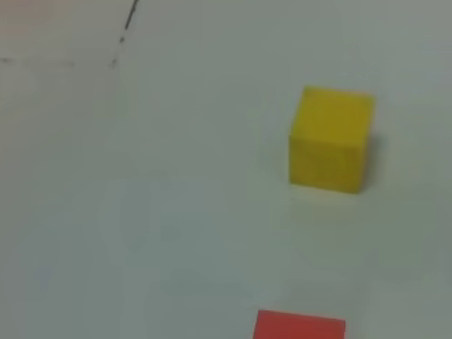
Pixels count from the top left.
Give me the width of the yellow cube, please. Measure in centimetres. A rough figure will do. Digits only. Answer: 4
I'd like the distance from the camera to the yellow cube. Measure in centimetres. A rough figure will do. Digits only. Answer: 44
